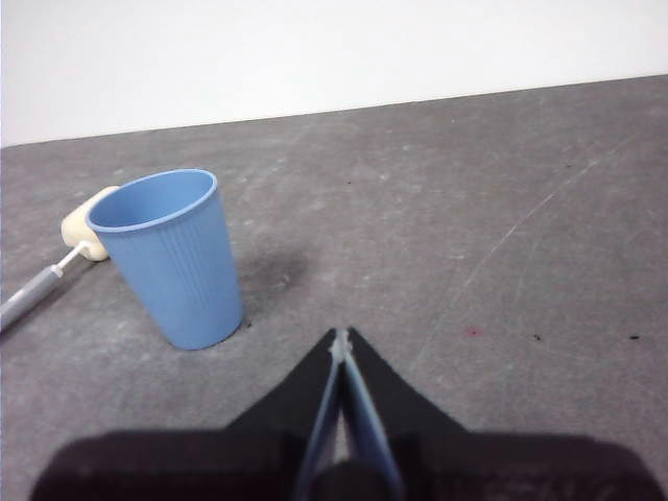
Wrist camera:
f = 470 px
Input: Which one's further back, the brush at x=57, y=271 or the cup at x=179, y=256?
1. the cup
2. the brush
Output: 2. the brush
Input: Give the true size of the cup at x=179, y=256 along its longest axis.
1. 7.0 centimetres
2. 12.2 centimetres
Output: 2. 12.2 centimetres
